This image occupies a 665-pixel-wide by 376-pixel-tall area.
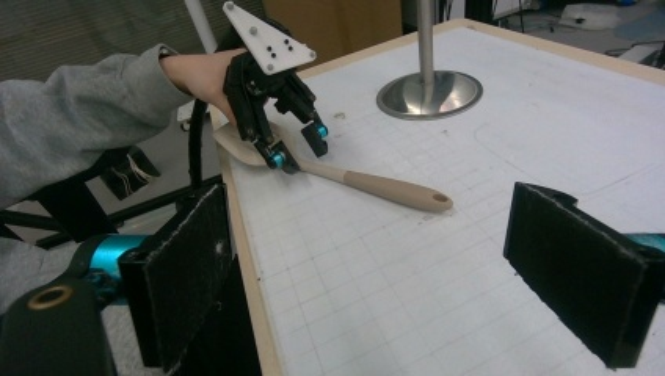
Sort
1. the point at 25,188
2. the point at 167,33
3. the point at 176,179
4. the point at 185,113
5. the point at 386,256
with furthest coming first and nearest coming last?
the point at 167,33 → the point at 185,113 → the point at 176,179 → the point at 25,188 → the point at 386,256

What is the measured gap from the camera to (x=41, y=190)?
0.333m

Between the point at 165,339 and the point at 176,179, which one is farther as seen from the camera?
the point at 176,179

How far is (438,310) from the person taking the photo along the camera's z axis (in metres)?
0.243

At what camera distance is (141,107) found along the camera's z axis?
0.360 m

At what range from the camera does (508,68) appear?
0.513 meters

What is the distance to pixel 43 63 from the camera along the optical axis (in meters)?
2.296

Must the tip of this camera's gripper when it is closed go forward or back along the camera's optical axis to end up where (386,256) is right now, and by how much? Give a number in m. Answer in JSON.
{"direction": "forward", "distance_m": 0.177}

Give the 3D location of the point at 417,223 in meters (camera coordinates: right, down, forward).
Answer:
(0.078, 0.033, 0.311)

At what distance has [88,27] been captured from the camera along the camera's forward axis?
226.0cm

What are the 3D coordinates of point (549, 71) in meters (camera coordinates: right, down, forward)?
(0.310, -0.166, 0.483)

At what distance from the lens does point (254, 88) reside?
35.6cm

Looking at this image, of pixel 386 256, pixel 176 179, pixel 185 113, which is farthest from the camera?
pixel 185 113

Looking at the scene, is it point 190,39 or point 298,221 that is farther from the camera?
point 190,39

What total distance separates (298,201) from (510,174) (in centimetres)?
21.6

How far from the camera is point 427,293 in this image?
0.835 feet

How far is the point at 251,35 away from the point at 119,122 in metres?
0.179

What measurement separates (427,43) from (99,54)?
2697 mm

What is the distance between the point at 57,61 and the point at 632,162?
10.025ft

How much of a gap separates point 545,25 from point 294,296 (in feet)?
9.662

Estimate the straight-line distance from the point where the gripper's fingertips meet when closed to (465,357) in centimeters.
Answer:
16.3

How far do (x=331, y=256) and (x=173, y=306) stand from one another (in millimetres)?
237

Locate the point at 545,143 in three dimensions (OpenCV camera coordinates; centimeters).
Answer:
(22.8, -4.7, 36.2)

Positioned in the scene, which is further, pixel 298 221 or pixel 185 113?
pixel 185 113

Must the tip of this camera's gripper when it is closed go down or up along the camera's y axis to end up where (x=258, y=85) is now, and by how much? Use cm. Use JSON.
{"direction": "up", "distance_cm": 11.3}

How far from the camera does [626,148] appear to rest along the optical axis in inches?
13.08

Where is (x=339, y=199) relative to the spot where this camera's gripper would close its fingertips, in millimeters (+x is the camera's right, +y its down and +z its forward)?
(-1, 6, 245)
